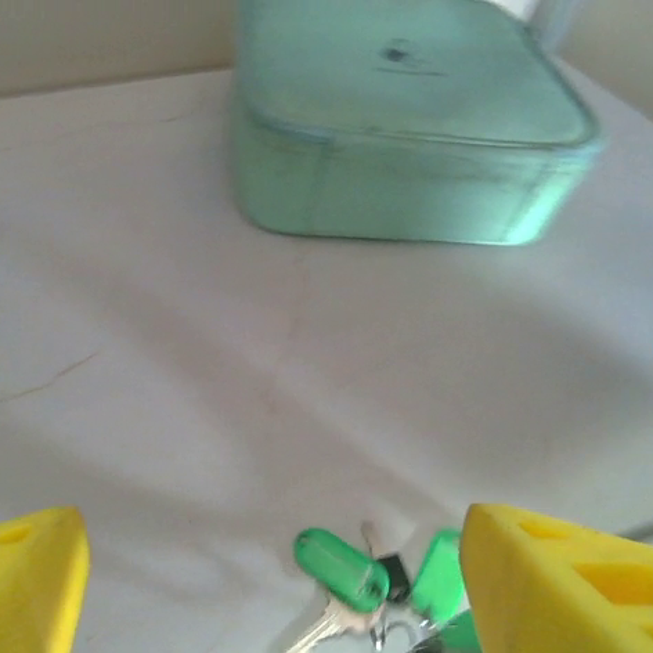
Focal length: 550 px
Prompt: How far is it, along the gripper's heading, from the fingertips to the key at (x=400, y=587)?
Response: 11.0 cm.

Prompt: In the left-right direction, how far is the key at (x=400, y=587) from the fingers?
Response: Right 6.2 cm.

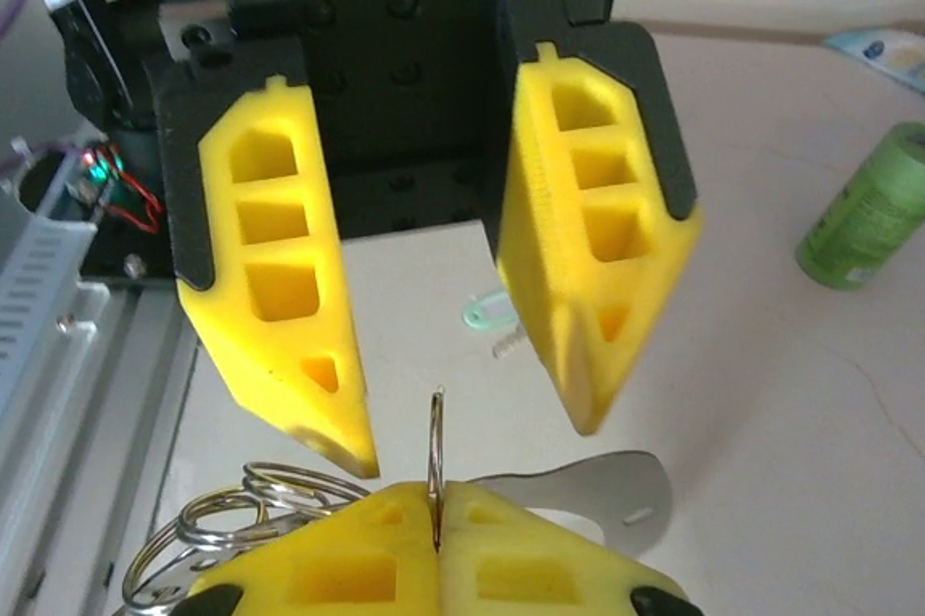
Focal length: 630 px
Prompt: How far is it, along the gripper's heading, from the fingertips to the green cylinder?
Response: 29.2 cm.

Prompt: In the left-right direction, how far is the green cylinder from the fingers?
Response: Right 27.4 cm.

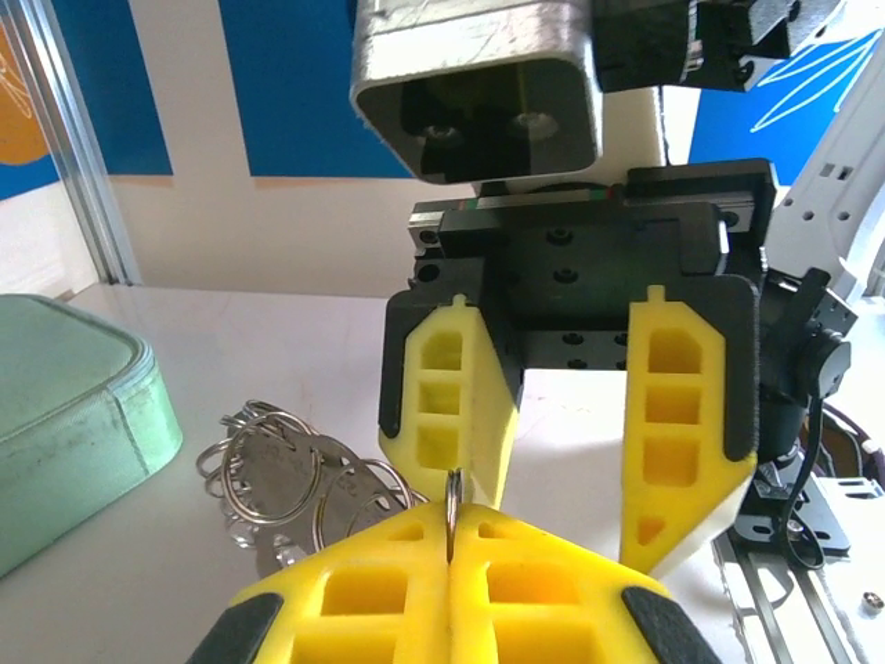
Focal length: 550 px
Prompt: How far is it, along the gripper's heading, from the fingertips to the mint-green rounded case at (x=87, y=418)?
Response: 22.4 cm.

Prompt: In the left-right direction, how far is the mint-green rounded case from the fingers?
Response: Left 23.8 cm.

